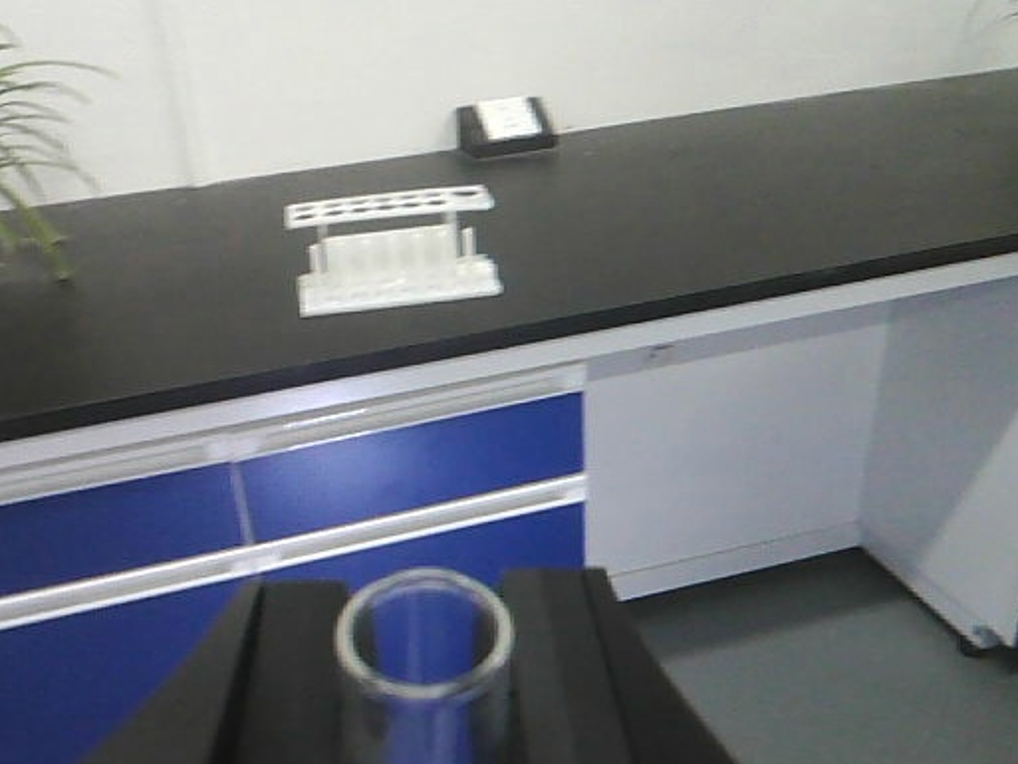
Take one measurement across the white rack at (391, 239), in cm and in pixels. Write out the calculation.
Physical span ≈ 12.5 cm
Edges: (386, 192), (399, 305)
Apparent span = √((399 − 386)² + (305 − 192)²) = 114 px
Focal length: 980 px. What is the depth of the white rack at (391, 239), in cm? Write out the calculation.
Depth = focal length × physical span ÷ apparent span = 980 × 12.5 ÷ 114 = 107.5 cm
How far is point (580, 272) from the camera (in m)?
1.09
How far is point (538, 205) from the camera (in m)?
1.32
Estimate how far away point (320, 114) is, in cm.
155.2
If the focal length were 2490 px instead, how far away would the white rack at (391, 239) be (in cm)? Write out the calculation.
Depth = focal length × physical span ÷ apparent span = 2490 × 12.5 ÷ 114 = 273.0 cm
